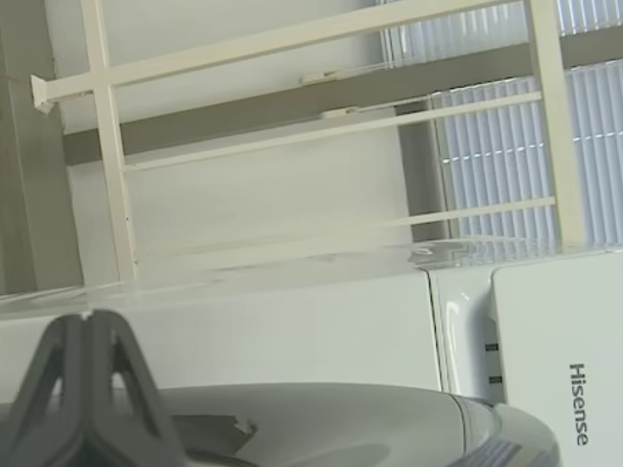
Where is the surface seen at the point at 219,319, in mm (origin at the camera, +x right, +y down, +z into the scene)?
(-59, 56, 439)

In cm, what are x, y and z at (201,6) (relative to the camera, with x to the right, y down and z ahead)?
(-17.5, -37.7, 109.6)

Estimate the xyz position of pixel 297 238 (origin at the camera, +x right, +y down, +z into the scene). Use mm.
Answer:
(-25, 9, 1156)

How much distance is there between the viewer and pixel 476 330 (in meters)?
0.437

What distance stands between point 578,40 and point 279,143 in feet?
1.482

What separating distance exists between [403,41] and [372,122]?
0.429 ft

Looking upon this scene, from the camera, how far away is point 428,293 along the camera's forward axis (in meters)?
0.435

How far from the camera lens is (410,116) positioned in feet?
3.686

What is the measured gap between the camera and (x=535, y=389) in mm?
435

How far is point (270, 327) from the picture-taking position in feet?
1.447

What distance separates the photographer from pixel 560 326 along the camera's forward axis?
43.0 cm

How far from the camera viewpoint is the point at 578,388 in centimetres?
43.4

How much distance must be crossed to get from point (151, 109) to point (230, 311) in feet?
2.494

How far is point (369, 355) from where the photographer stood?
0.443 meters

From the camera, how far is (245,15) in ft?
3.611
